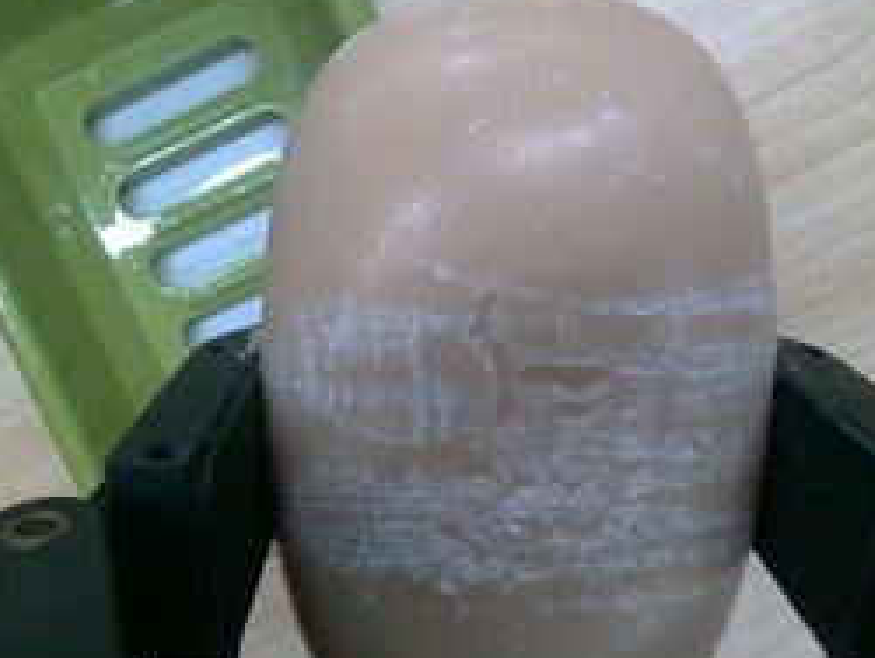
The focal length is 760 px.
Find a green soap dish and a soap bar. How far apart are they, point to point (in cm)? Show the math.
Green soap dish: at (96, 75), depth ≈ 17.0 cm
Soap bar: at (516, 316), depth ≈ 6.4 cm
Offset across the image ≈ 10.3 cm
Depth offset = 17.0 - 6.4 = 10.6 cm
Straight-line distance = √(offset across the image² + depth offset²) = √(10.3² + 10.6²) = 14.8 cm
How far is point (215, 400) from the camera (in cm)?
7.5
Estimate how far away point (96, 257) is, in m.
0.17
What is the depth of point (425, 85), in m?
0.07
